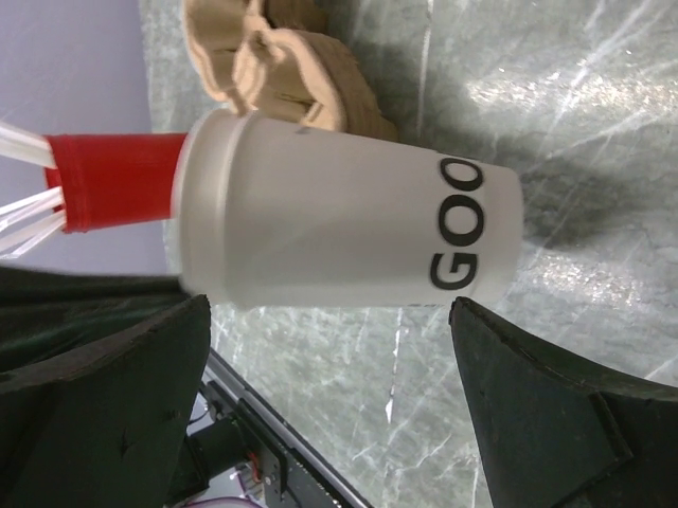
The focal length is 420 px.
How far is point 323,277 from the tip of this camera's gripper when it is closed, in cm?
1.1

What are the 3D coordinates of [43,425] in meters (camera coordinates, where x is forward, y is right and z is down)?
(0.067, -0.049, 0.028)

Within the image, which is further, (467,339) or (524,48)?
(524,48)

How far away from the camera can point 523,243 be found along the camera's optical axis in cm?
22.5

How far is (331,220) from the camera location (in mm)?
147

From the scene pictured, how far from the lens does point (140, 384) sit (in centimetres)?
9.7

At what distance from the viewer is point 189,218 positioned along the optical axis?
145mm

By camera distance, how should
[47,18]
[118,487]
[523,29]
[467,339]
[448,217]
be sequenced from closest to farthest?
[118,487]
[467,339]
[448,217]
[523,29]
[47,18]

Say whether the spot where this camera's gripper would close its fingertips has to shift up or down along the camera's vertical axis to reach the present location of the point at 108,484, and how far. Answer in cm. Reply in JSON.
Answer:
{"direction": "down", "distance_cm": 3.0}

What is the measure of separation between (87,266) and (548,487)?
0.71 meters

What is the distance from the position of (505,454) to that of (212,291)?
0.11 m

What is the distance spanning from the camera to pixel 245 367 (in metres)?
0.54

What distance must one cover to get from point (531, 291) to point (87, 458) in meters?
0.21

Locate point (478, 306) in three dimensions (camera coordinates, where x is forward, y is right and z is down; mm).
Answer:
(129, 41, 17)

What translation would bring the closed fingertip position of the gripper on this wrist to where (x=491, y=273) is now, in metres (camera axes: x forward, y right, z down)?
(0.011, 0.061, -0.010)

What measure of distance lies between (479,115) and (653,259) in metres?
0.11

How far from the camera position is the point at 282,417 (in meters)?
0.49

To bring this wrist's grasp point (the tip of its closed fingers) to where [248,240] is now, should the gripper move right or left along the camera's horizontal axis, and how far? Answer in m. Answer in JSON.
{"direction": "left", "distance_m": 0.029}

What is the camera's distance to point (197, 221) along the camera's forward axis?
0.14 meters

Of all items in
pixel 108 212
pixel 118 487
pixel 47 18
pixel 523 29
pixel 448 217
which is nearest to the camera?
pixel 118 487

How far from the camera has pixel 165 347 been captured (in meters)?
0.11

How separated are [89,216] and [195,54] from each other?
0.23 metres

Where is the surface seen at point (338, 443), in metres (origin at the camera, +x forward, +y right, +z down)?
(0.404, -0.008, 0.188)

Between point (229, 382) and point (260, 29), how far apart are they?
1.548 ft

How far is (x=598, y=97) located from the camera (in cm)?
18.5

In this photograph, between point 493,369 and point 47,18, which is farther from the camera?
point 47,18
